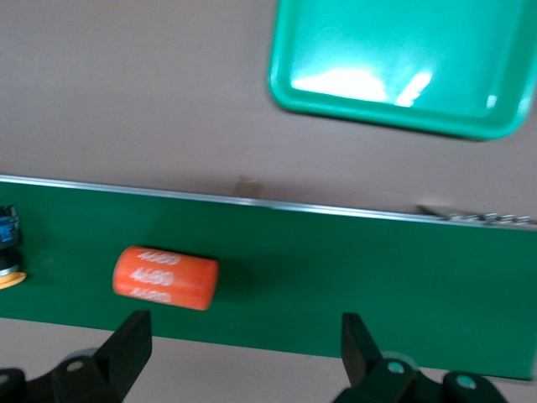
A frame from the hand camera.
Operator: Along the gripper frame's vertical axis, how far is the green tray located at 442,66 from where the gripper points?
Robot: 17.8 cm up
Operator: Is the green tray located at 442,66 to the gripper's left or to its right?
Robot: Right
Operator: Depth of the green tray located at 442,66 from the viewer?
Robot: 32.6 cm
